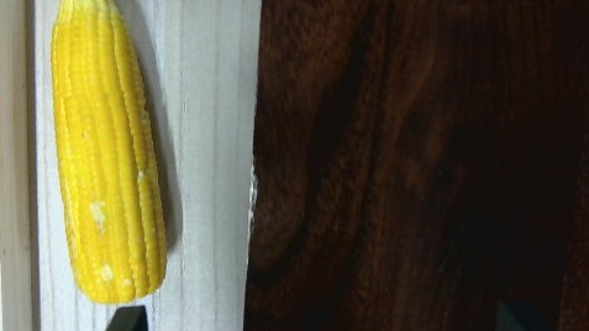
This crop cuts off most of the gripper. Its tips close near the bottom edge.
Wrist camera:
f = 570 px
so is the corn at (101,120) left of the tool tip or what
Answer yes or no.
Yes

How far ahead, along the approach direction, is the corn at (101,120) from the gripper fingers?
13.1 centimetres

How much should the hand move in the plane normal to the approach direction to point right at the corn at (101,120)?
Left: 9.9 centimetres, then up: 3.8 centimetres

